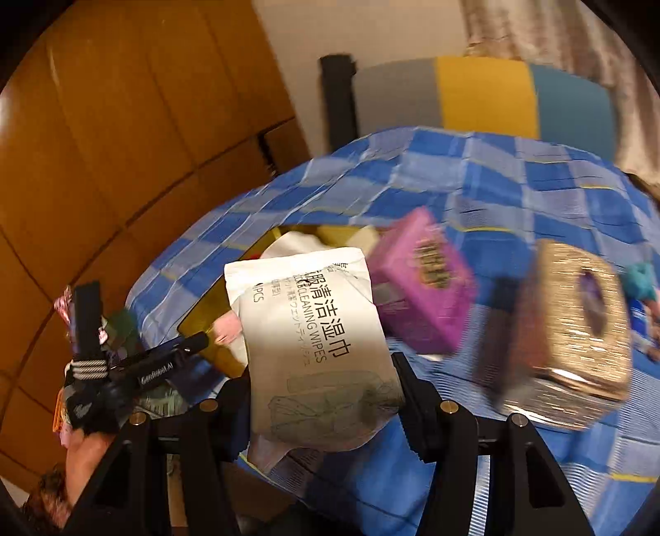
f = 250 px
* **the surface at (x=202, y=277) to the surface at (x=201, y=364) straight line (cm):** 25.3
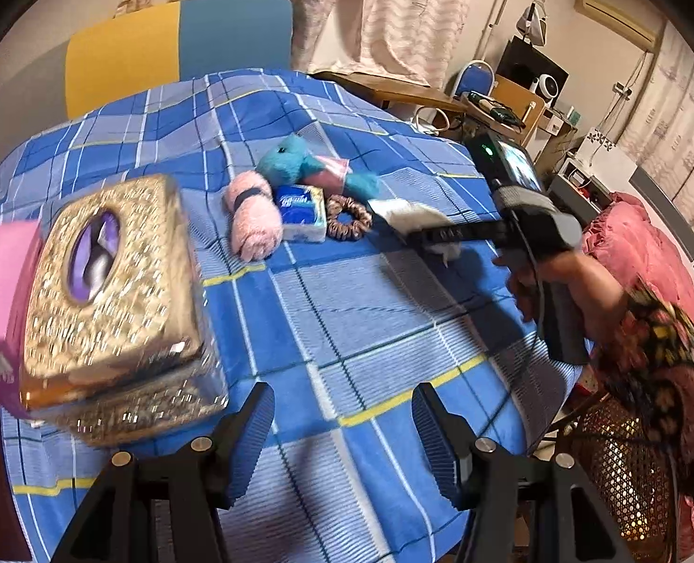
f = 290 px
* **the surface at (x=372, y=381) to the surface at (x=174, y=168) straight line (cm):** 39.3
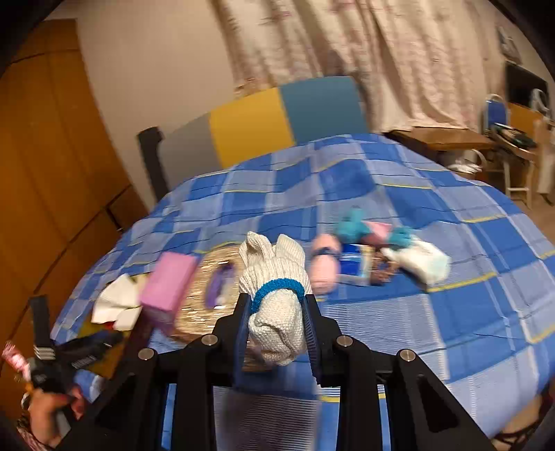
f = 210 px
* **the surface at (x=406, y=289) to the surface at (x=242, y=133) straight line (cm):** 96.7
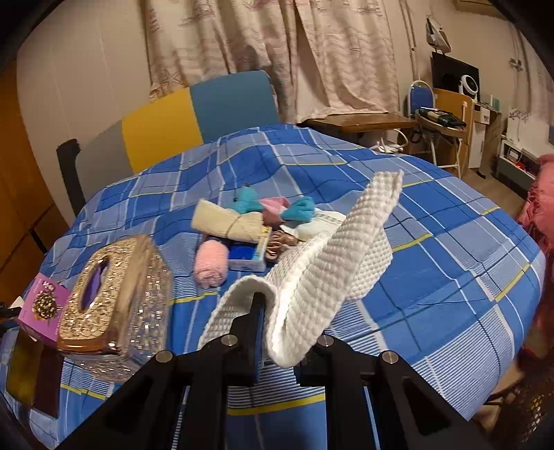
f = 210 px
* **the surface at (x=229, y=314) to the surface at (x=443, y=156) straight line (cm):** 205.4
